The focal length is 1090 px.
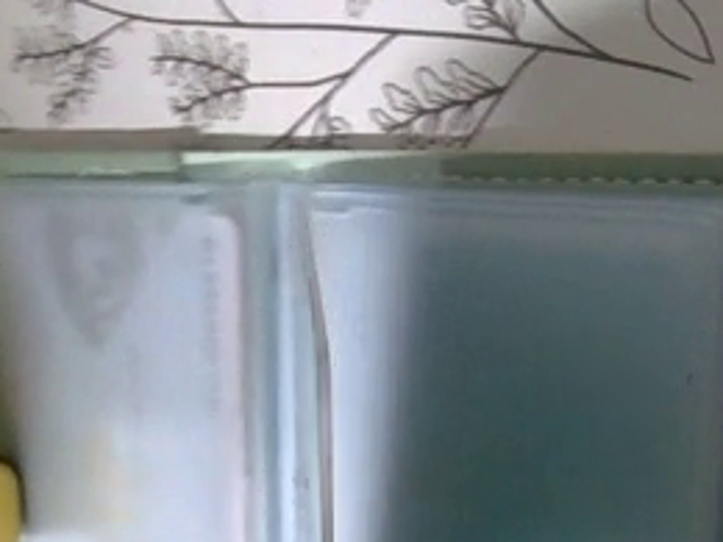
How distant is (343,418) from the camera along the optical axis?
0.463ft

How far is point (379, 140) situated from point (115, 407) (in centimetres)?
6.1

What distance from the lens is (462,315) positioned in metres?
0.131

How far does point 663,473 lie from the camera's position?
11.8cm

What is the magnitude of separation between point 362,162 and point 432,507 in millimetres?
46

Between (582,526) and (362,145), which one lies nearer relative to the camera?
(582,526)

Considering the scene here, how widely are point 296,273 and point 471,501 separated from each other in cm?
3.9

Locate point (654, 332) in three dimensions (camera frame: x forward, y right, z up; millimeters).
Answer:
(118, 31, -7)

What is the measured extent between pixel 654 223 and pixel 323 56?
5.2 centimetres

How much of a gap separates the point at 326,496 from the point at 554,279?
4.3 cm

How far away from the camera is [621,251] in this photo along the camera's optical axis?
121 millimetres

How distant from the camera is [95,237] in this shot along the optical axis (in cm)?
16.9

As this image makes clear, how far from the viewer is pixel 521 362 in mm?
127

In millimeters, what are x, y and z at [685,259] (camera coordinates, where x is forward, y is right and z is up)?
(117, 34, 1)

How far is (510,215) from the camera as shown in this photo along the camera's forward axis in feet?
0.424

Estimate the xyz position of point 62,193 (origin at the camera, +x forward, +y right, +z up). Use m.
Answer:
(0.175, -0.048, 0.012)

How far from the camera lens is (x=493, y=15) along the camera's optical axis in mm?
133

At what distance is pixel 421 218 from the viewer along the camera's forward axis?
5.36 inches

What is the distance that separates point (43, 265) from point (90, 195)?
0.64 inches
